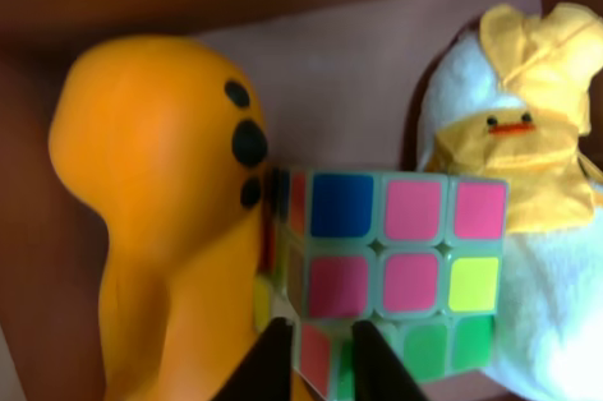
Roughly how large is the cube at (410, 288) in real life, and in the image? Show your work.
Real span ≈ 1.8 cm
Opposite edges: (410, 249), (410, 317)
Apparent span = 317 − 249 = 68 px
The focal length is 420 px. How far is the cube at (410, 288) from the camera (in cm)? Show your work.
Depth = focal length × real span / apparent span = 420 × 1.8 / 68 = 11.1 cm
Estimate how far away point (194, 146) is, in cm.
11.2
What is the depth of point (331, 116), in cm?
16.8
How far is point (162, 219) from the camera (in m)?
0.11
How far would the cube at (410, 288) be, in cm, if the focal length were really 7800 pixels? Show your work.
Depth = focal length × real span / apparent span = 7800 × 1.8 / 68 = 206.5 cm
